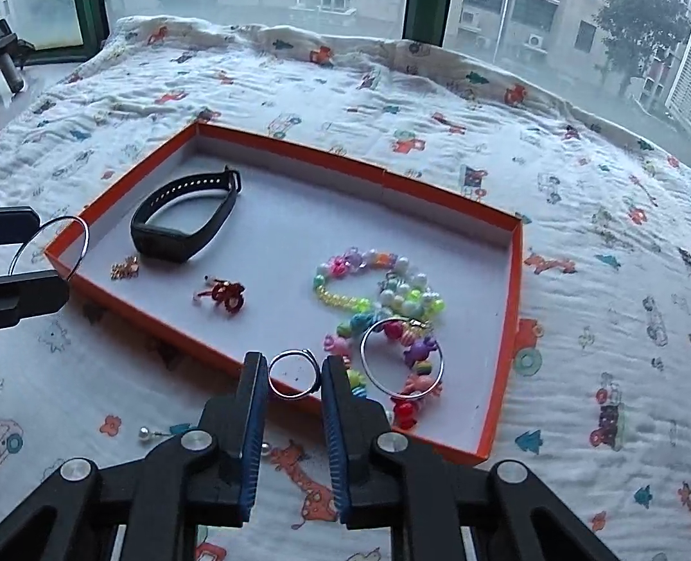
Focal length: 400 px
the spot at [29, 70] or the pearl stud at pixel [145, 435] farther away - The spot at [29, 70]
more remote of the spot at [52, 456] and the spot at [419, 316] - The spot at [419, 316]
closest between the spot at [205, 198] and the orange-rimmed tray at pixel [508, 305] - The orange-rimmed tray at pixel [508, 305]
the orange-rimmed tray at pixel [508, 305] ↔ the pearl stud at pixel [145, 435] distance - 23.3cm
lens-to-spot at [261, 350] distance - 22.7cm
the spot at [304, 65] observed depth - 48.9cm
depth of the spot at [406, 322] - 23.3cm
